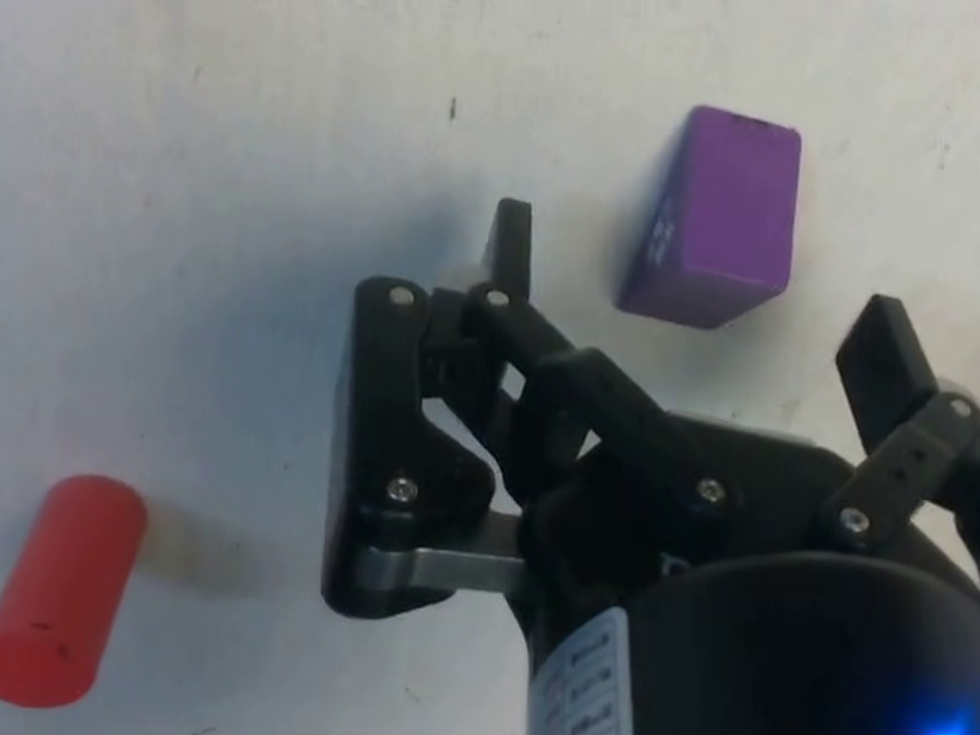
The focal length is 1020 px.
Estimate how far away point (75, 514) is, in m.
0.279
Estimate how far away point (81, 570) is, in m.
0.266
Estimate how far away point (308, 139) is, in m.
0.243
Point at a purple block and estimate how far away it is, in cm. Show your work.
Location: (715, 254)
Endpoints: (694, 327), (750, 118)
Span in the image = √((750 − 694)² + (327 − 118)²) = 216 px
True span ≈ 5.6 cm
Depth = focal length × true span ÷ span in the image = 1020 × 5.6 ÷ 216 = 26.4 cm
